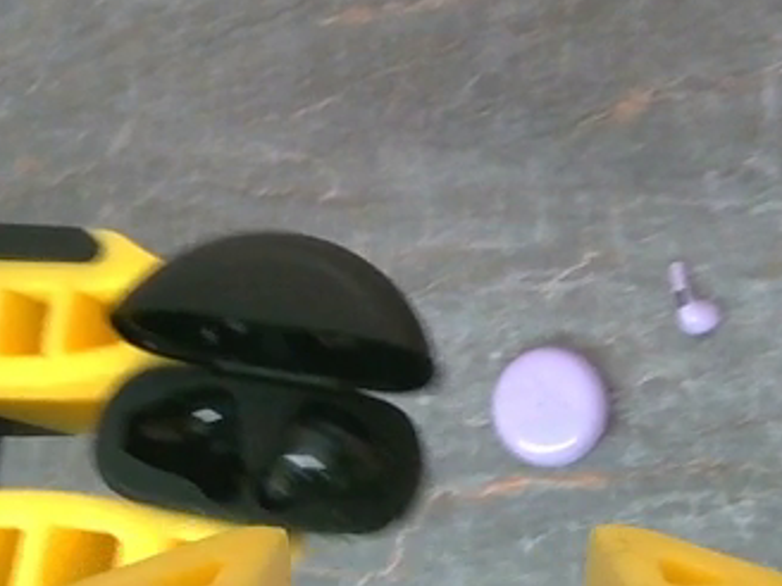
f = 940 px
The black charging case @ column 263, row 439 would end up on which side, right or left, if the picture were turned through 360°?
left
In the picture, is moving to the lavender disc @ column 549, row 403 from the centre a move away from or towards the left edge?
away from
